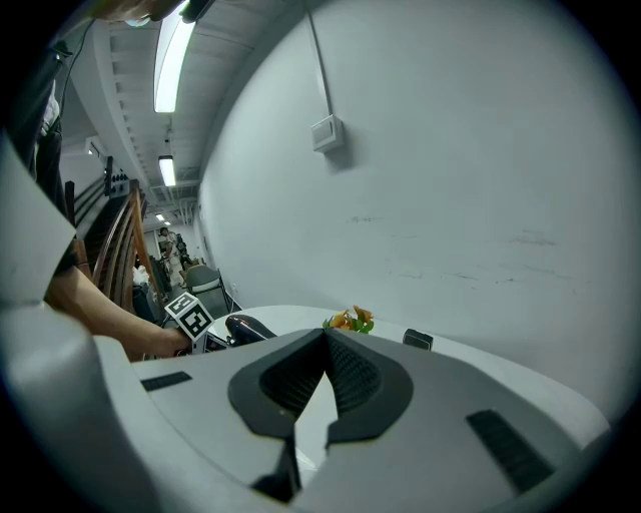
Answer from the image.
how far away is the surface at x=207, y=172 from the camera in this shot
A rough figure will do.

1.7 m

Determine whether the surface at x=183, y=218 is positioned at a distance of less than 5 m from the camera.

Yep

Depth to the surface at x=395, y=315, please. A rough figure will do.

0.4 m

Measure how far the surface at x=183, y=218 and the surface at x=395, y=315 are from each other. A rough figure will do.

4.8 m

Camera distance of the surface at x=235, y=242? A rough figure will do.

1.3 m

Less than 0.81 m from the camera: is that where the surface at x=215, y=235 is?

Nope

